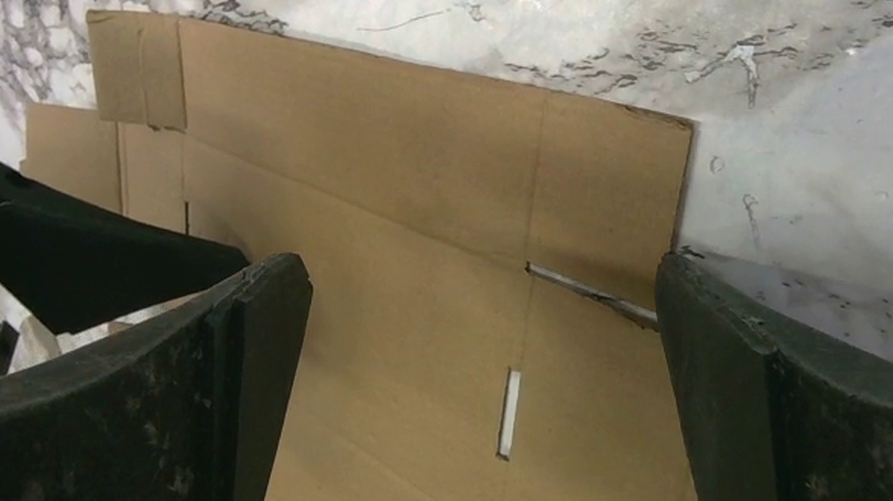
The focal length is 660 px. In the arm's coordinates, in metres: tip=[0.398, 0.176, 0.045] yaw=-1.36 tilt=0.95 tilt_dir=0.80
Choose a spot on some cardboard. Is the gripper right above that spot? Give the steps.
Cardboard: at (433, 178)
Going straight down, the gripper lands at: (551, 243)
Gap right in the picture ≈ -0.041 m
Gap up in the picture ≈ 0.015 m
Picture right, in the arm's axes = (cos(yaw), sin(yaw)) = (cos(-1.36), sin(-1.36)) = (0.209, -0.978)
Picture up, in the arm's axes = (-sin(yaw), cos(yaw)) = (0.978, 0.209)
Move = gap right * picture right + gap up * picture up = -0.041 * (0.209, -0.978) + 0.015 * (0.978, 0.209) = (0.006, 0.043) m
Goal = tip + move = (0.398, 0.176) + (0.006, 0.043) = (0.404, 0.219) m
Distance to move = sqrt(0.006^2 + 0.043^2) = 0.043 m
Lined up (within 0.02 m)? 0.043 >= 0.02, so no
